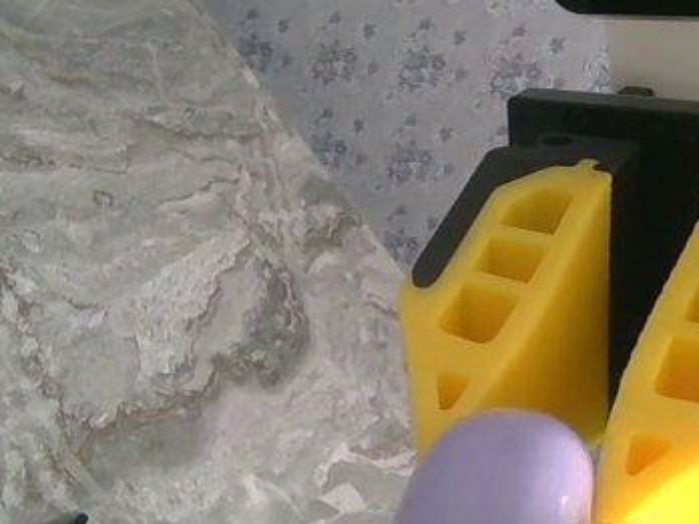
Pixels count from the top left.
Estimate how far from the lens pixel (x=244, y=155) is.
=> That's 24.6 inches.
Estimate how far from the lens pixel (x=43, y=47) is.
=> That's 21.2 inches.
Estimate how far from the lens pixel (x=244, y=470) is.
=> That's 18.1 inches.
